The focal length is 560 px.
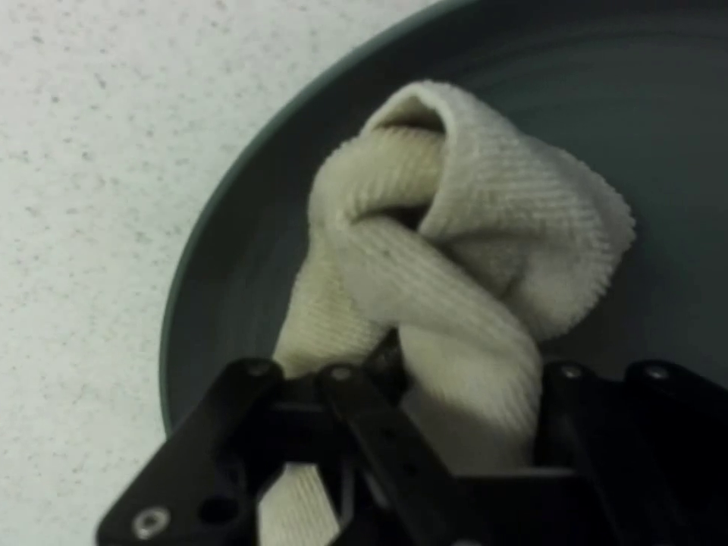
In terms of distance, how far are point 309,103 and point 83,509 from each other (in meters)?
0.211

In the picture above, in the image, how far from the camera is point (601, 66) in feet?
0.486

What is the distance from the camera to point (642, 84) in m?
0.149

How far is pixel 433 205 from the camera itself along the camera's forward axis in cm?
12.5

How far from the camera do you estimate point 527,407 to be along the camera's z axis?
12.3 cm

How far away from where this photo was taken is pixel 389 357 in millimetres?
141

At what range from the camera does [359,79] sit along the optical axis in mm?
152

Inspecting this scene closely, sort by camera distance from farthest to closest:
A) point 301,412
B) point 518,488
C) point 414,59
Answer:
point 414,59, point 301,412, point 518,488

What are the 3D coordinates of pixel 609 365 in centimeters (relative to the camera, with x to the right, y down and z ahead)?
(7.8, 2.9, 18.4)

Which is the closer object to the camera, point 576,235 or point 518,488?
point 518,488

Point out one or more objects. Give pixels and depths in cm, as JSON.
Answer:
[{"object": "plate", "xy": [718, 174], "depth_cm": 15.6}, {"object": "cloth", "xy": [491, 221], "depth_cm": 12.6}]

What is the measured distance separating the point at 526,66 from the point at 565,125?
0.76 inches

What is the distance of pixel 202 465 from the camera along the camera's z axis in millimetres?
94

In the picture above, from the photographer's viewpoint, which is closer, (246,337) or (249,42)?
(249,42)

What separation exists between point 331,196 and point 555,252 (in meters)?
0.055

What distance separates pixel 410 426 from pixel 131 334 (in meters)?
0.139

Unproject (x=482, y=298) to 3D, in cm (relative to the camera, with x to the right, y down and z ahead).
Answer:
(2.6, 0.6, 12.6)

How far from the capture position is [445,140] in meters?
0.127
